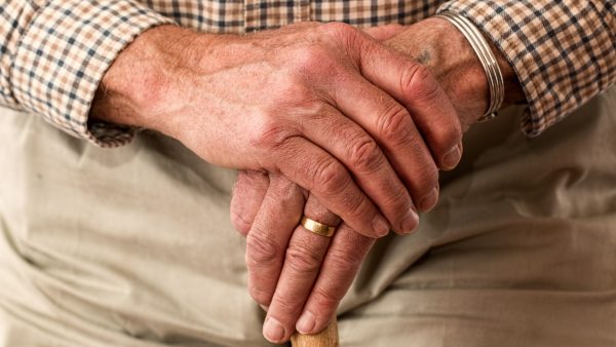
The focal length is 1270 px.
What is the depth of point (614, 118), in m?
0.776
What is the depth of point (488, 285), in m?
0.743
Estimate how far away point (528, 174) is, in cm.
75.9
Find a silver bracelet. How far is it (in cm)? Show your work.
Position in the image: (485, 61)
Edge pixels: (457, 13), (500, 107)
Apparent span = sqrt((500 - 457)^2 + (107 - 13)^2) = 103 px
Real span ≈ 5.6 cm
Distance from the camera = focal length * real span / apparent span = 1270 * 5.6 / 103 = 69.0 cm
